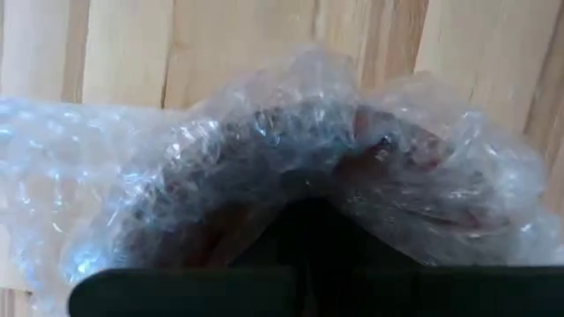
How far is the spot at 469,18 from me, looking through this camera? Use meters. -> approx. 0.116 m
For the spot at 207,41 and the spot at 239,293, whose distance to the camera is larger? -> the spot at 207,41
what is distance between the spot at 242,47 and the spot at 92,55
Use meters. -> approx. 0.062 m
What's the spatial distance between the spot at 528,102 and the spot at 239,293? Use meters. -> approx. 0.145 m
